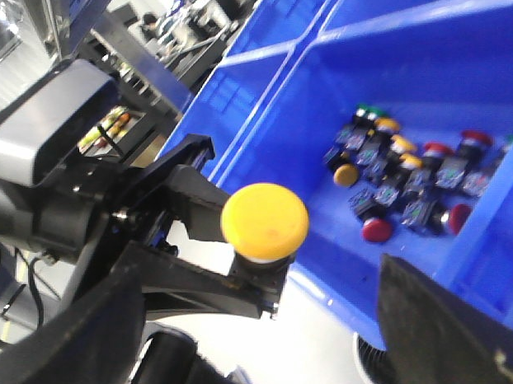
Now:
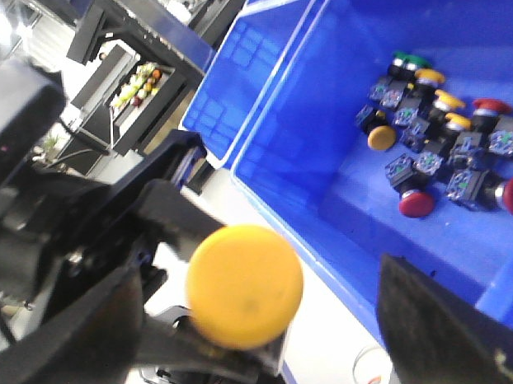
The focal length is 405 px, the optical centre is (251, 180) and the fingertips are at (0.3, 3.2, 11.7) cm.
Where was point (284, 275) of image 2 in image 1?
[296, 214]
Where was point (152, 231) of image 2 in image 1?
[172, 208]
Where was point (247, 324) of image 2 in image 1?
[270, 244]
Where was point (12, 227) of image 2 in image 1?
[66, 191]
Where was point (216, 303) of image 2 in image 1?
[247, 232]
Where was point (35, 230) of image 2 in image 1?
[89, 191]
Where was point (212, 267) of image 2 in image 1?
[243, 209]
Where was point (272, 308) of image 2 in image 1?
[288, 234]
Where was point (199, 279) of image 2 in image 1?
[234, 217]
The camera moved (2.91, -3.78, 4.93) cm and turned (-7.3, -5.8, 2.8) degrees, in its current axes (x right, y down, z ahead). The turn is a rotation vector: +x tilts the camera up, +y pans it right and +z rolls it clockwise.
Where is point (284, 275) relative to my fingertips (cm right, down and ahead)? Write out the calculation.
Same point in image 1: (296, 214)
Lens distortion: small
Without the rotation = (296, 214) rotated by (7.3, 5.8, -2.8) degrees = (338, 159)
Parallax in y = 159 - 275 = -116 px
Pixels from centre = 159 - 180 = -21 px
Depth = (focal length * move down - pixels from centre * move ahead) / parallax = (405 * (-3.78) - (-21) * 4.93) / (-116) = (-1530.9 - (-103.53)) / (-116) = -1427.37 / (-116) = 12.3 cm
Right of the camera = (x - centre x) * depth / focal length = (284 - 251) * 12.3 / 405 = 1.0 cm
Down from the camera = (y - centre y) * depth / focal length = (275 - 180) * 12.3 / 405 = 2.9 cm
Offset = (right, down, depth) - fingertips = (1.0, 2.9, 12.3) - (0.3, 3.2, 11.7) = (0.7, -0.3, 0.6) cm
Between the fingers? maybe
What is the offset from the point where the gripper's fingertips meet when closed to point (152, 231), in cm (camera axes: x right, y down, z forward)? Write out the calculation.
Same point in image 1: (172, 208)
Lens distortion: small
Without the rotation = (172, 208) rotated by (7.3, 5.8, -2.8) degrees = (214, 159)
Parallax in y = 159 - 231 = -72 px
Pixels from centre = 159 - 180 = -21 px
Depth = (focal length * move down - pixels from centre * move ahead) / parallax = (405 * (-3.78) - (-21) * 4.93) / (-72) = (-1530.9 - (-103.53)) / (-72) = -1427.37 / (-72) = 19.8 cm
Right of the camera = (x - centre x) * depth / focal length = (152 - 251) * 19.8 / 405 = -4.8 cm
Down from the camera = (y - centre y) * depth / focal length = (231 - 180) * 19.8 / 405 = 2.5 cm
Offset = (right, down, depth) - fingertips = (-4.8, 2.5, 19.8) - (0.3, 3.2, 11.7) = (-5.1, -0.7, 8.1) cm
Between the fingers? no
